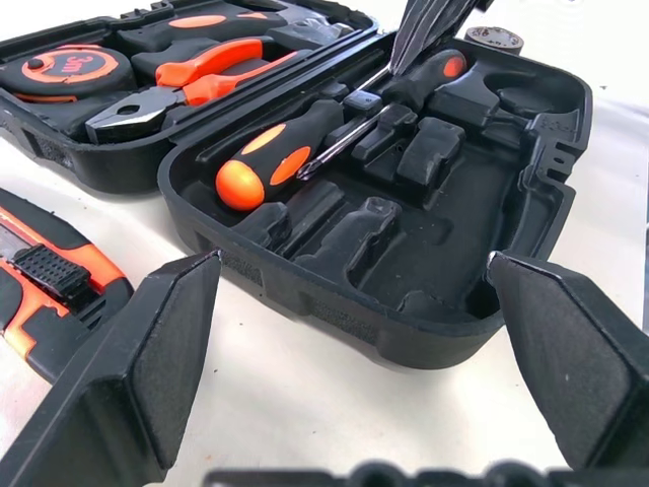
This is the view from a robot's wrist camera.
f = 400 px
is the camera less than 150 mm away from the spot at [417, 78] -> no
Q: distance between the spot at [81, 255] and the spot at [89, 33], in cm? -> approximately 17.9 cm
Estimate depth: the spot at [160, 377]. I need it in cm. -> approximately 6.6 cm
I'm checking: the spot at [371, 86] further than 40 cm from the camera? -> no
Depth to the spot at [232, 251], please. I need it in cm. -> approximately 13.2 cm
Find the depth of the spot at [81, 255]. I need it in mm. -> approximately 135 mm
